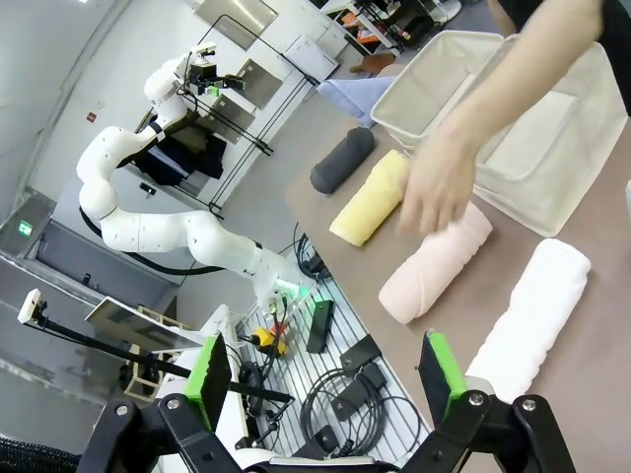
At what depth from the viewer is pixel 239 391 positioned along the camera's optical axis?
0.738 metres

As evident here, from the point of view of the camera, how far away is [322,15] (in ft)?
12.225

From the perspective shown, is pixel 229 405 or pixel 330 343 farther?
pixel 229 405

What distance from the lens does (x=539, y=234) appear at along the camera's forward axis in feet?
1.556

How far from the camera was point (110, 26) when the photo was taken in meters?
3.132

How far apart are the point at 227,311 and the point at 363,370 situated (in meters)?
0.708

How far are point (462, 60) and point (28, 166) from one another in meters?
5.074

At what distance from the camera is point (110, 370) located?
3.270 metres

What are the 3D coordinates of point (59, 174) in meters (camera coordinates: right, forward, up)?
(-3.342, 3.756, 0.923)

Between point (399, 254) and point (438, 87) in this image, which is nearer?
point (399, 254)

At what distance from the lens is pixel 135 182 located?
3928mm

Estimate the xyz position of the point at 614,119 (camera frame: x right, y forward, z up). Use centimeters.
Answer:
(45.6, 38.4, 19.3)

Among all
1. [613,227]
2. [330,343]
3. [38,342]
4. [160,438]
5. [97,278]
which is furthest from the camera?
[97,278]

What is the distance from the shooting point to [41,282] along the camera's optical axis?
3.362 m

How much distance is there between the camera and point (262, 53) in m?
3.810

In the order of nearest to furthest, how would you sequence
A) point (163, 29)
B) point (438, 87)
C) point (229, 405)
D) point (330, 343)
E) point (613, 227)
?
point (613, 227) < point (438, 87) < point (330, 343) < point (229, 405) < point (163, 29)

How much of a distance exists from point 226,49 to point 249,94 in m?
0.630

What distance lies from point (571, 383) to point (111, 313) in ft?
3.696

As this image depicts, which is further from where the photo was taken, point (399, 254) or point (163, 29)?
point (163, 29)

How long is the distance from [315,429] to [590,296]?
69.1cm

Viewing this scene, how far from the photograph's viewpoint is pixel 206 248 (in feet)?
3.060

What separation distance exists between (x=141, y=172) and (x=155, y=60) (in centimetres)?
136.3

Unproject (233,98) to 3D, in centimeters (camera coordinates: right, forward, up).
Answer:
(-100.3, 399.1, 178.0)
